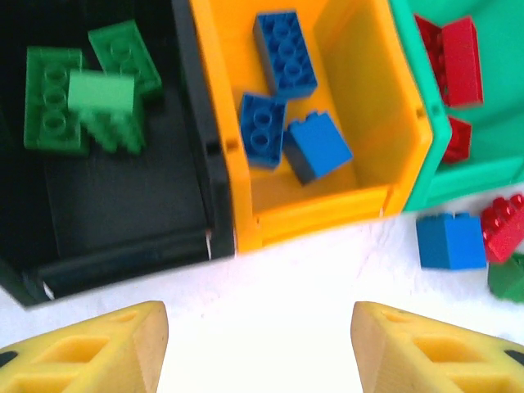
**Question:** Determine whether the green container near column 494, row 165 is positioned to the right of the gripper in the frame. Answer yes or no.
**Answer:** yes

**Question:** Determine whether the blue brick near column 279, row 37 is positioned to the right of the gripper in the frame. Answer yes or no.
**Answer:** yes

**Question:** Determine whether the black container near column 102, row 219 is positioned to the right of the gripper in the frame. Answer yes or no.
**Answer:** no

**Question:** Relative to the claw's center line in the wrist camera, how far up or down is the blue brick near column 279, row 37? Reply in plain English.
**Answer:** 7.5 centimetres up in the tool frame.

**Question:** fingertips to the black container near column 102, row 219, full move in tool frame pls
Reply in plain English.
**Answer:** The gripper should go 10.5 centimetres left, 3.5 centimetres down and 12.0 centimetres forward.

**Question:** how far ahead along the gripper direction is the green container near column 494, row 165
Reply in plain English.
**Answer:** 15.3 centimetres more.

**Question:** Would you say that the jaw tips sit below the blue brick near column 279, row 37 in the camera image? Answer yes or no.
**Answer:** Yes.

